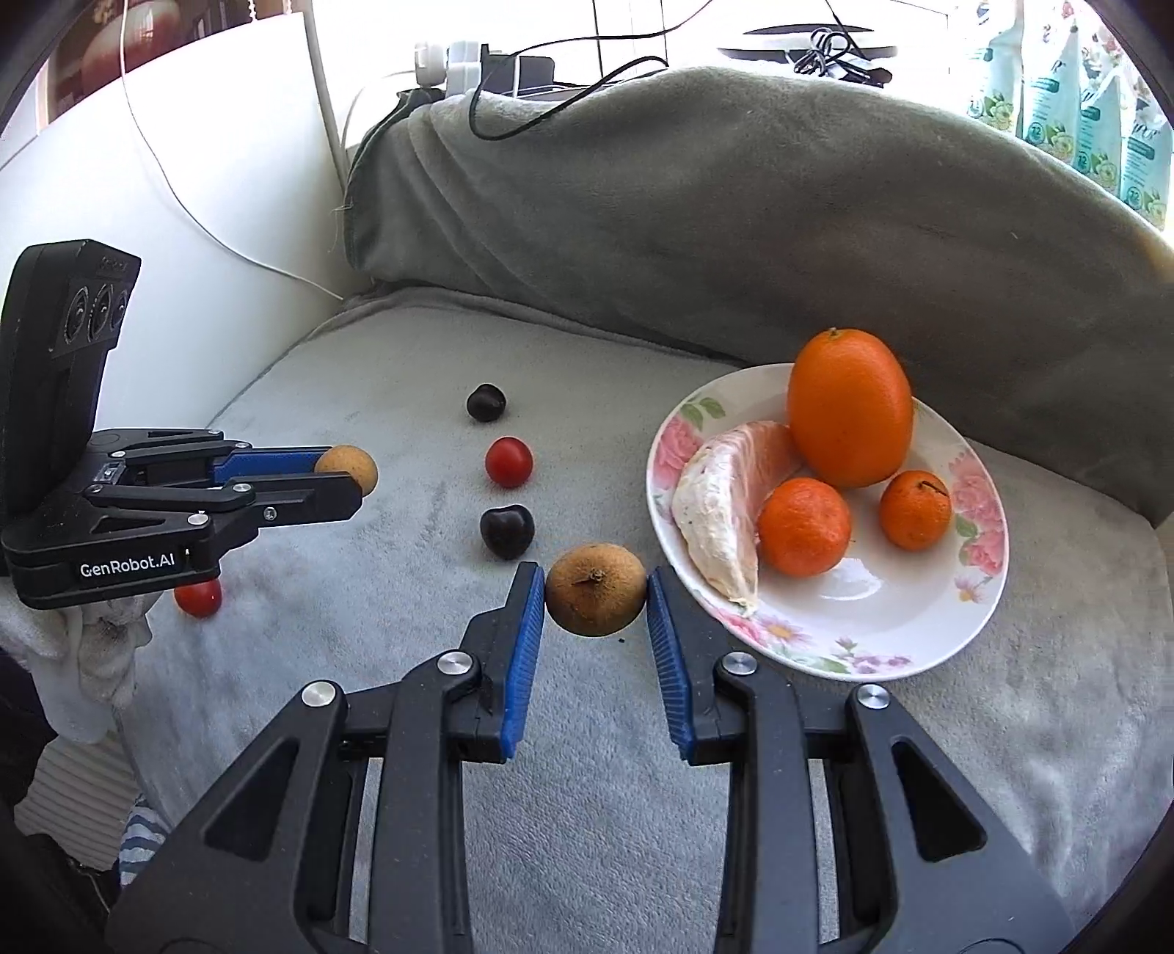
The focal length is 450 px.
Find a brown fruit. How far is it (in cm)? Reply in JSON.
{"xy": [596, 584], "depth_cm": 11.4}
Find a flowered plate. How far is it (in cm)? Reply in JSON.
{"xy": [886, 614], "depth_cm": 14.9}
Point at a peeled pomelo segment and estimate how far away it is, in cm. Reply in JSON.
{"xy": [731, 475], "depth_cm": 16.5}
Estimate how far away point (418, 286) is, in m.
0.42
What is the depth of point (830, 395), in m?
0.17
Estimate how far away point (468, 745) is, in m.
0.06
